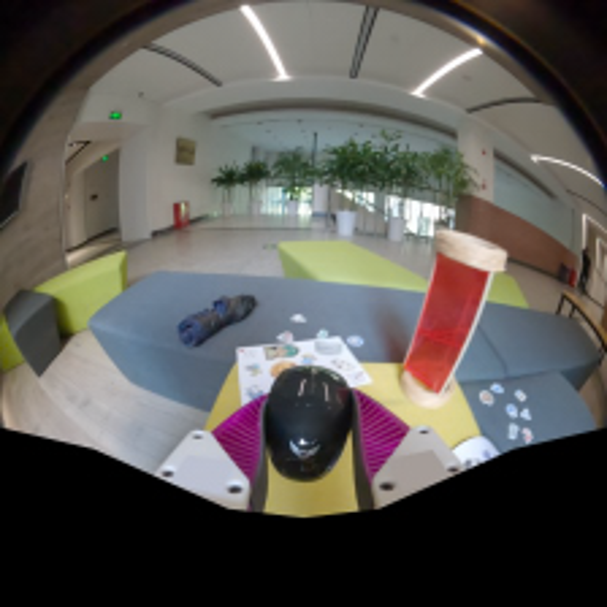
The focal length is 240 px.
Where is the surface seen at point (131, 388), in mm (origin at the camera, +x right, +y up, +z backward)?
(-748, -373, -768)

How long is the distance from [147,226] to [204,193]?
2.140m

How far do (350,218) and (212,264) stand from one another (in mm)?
2265

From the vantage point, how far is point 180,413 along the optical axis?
72.0cm

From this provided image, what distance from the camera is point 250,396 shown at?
0.331 m

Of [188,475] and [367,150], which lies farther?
[367,150]

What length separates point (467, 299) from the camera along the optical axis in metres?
0.243

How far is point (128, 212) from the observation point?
355.1 cm

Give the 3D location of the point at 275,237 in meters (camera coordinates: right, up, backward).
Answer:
(-0.452, 1.032, -3.604)

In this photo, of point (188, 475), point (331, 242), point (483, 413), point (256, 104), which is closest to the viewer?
point (188, 475)

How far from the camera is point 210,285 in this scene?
81.3cm

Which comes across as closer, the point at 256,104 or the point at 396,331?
the point at 396,331

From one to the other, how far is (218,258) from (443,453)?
2760 millimetres

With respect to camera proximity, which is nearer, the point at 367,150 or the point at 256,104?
the point at 367,150

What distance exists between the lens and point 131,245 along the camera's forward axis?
3.502 metres

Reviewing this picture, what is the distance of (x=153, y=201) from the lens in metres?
3.636

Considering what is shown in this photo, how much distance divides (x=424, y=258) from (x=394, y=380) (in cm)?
299.8

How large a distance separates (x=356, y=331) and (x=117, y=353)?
0.794 meters

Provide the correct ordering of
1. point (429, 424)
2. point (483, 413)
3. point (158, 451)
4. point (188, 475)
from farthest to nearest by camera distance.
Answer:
point (158, 451), point (483, 413), point (429, 424), point (188, 475)

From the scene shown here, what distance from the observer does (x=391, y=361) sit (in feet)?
1.571

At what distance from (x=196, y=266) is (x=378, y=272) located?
1974 millimetres

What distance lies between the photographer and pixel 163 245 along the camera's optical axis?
3.305 m

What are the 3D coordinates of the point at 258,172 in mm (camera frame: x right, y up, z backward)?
(-1181, 3429, -5464)
